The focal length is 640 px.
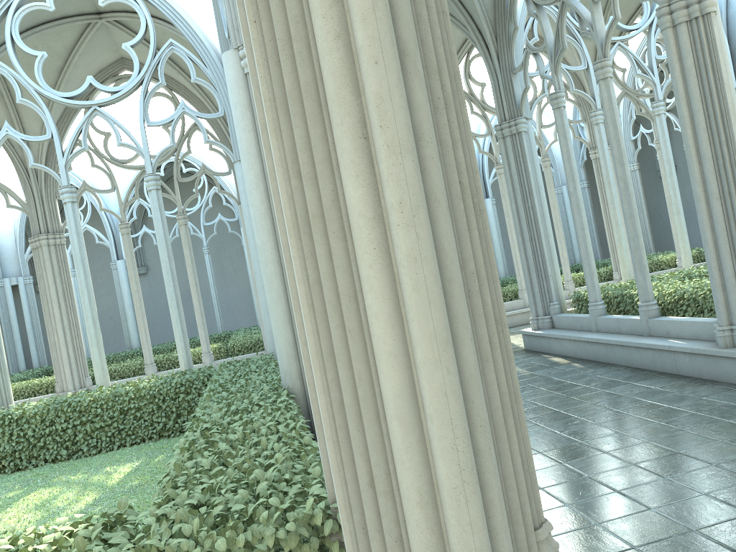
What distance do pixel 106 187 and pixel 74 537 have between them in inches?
892

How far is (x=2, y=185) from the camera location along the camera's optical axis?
1407 cm

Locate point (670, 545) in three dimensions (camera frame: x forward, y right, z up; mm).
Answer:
(3540, 1683, -1495)

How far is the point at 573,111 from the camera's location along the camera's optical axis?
24.7 m

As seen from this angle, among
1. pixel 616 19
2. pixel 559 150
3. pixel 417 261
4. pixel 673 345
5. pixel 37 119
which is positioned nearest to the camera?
pixel 417 261

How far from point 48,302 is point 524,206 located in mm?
10295

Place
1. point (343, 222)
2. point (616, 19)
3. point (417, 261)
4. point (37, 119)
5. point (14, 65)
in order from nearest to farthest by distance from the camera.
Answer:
1. point (417, 261)
2. point (343, 222)
3. point (616, 19)
4. point (14, 65)
5. point (37, 119)

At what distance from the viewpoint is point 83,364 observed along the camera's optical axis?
558 inches

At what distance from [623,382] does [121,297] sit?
1880cm

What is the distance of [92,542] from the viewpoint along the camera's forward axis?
267cm

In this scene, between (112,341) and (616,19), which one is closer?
(616,19)

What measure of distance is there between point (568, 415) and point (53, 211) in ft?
40.0

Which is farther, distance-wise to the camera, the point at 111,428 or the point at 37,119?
the point at 37,119

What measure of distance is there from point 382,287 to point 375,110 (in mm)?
537

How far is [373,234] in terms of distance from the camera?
1.97 metres

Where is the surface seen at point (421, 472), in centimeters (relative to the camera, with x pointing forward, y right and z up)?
(196, 16, -61)

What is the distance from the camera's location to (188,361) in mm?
10166

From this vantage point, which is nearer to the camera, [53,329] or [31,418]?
[31,418]

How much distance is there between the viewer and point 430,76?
2130 millimetres

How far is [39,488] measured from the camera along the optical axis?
24.2 feet

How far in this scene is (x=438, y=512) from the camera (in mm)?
1968

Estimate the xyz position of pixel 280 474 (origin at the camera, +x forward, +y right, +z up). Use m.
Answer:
(3.32, -0.46, -1.03)

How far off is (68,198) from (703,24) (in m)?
8.88
